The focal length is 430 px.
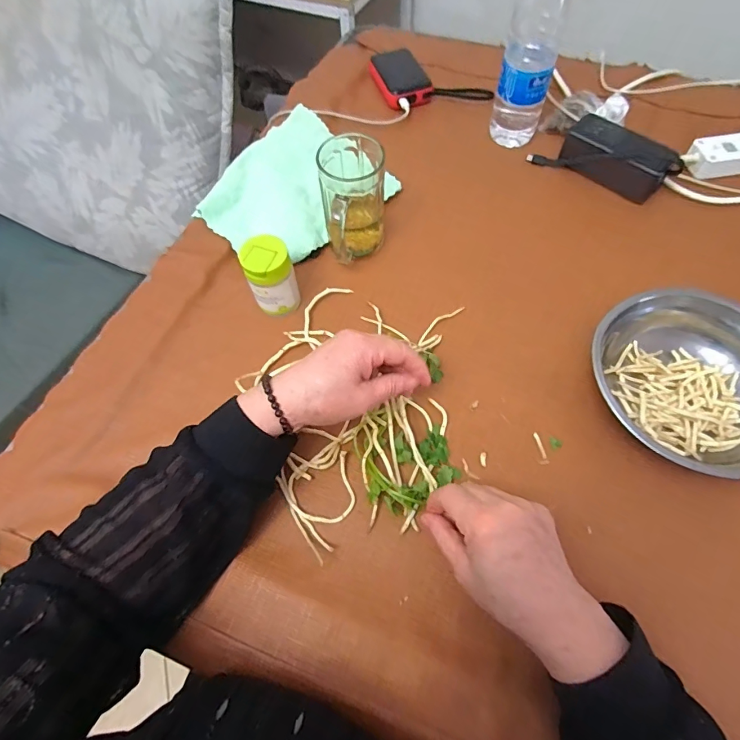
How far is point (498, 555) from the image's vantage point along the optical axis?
286mm

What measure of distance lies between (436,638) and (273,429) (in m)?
0.206

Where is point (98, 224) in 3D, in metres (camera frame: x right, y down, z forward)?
(-0.597, -0.319, 0.950)

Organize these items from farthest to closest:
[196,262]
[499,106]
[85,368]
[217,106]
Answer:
[217,106] > [499,106] > [196,262] > [85,368]

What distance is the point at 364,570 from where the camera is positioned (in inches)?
14.41

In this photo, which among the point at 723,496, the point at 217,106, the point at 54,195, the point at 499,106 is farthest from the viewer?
the point at 54,195

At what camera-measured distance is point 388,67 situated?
0.672 m

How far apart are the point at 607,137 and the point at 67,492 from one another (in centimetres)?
72.8

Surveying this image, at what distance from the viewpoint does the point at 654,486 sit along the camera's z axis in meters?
0.395

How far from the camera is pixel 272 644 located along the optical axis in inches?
13.27

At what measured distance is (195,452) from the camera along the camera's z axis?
0.317 metres

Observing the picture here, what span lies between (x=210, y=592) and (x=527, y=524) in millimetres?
257

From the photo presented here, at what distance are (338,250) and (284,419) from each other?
238 mm

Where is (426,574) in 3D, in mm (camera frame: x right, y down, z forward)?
(48, 172, 363)

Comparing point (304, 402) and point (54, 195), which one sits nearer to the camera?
point (304, 402)

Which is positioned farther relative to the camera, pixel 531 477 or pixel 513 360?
pixel 513 360

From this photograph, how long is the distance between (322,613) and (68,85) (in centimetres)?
104.9

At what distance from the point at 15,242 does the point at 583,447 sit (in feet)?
4.257

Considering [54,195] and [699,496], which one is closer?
[699,496]

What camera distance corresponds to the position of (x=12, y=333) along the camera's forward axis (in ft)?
3.287

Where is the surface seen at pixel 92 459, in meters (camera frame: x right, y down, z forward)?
(-0.273, 0.088, 0.425)

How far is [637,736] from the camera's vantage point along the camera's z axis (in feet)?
0.812

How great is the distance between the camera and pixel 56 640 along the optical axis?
0.831ft
